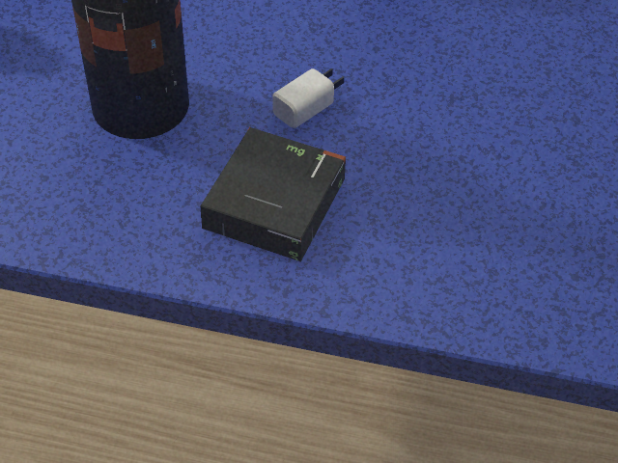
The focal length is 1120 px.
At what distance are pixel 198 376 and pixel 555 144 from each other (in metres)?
0.866

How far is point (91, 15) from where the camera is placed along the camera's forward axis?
765 mm

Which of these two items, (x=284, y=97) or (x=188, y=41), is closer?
(x=284, y=97)

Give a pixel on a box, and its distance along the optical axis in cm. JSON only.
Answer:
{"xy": [273, 193], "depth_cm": 78.4}

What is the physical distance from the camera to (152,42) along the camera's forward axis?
30.89 inches

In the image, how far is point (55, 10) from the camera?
3.102 ft

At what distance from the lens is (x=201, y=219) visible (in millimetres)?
788

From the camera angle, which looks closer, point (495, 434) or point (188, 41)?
point (188, 41)

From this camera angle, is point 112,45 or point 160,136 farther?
point 160,136

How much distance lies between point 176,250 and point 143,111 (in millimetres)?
116

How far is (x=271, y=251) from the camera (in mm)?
783

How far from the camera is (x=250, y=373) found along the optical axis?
63.15 inches

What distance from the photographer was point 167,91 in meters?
0.827

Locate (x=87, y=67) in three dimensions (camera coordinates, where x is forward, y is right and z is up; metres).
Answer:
(0.816, -0.162, 0.120)

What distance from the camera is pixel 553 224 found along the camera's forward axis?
2.642 feet

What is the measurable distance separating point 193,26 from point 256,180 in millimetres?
206

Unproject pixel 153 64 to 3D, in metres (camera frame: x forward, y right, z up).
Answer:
(0.799, -0.112, 0.120)

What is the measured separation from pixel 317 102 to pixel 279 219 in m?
0.128
